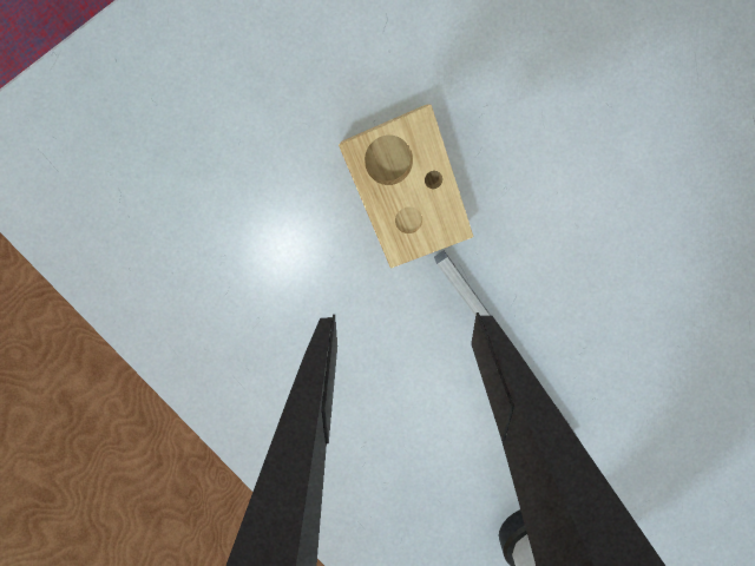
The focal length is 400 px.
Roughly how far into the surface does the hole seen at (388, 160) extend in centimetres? about 1.7 centimeters
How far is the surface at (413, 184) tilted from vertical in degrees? about 90 deg
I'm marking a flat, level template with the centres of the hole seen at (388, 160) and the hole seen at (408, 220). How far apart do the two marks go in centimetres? about 4.0 centimeters
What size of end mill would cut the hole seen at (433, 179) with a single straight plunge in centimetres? about 1.1 centimeters
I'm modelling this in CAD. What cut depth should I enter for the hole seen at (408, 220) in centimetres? about 0.5 centimeters
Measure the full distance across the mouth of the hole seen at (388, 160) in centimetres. about 3.0 centimeters
